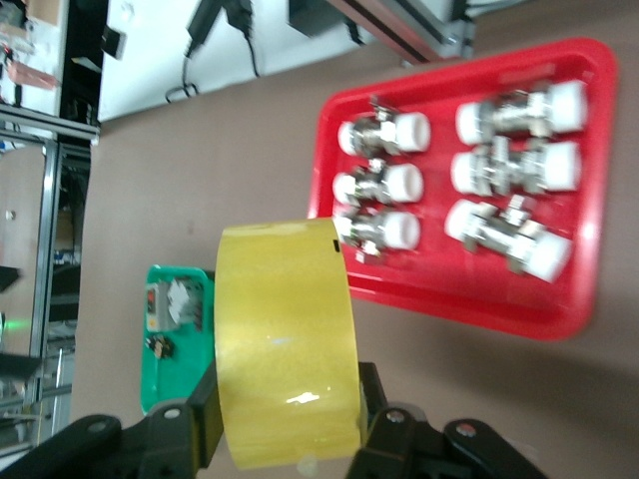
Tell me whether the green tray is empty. No, the green tray has a few small items in it.
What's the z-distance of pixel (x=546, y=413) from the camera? approx. 35.4 cm
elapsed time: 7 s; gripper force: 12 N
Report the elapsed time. 7 s
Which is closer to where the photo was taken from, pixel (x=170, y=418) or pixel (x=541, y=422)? pixel (x=170, y=418)
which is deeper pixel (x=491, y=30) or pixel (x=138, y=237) pixel (x=138, y=237)
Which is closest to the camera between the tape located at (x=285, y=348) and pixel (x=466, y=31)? the tape located at (x=285, y=348)
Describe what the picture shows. A black gripper holds a shiny yellow roll above a tan surface, with a red tray of metal fittings with white ends and a small green tray of parts nearby.
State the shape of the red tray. Rectangular with rounded corners
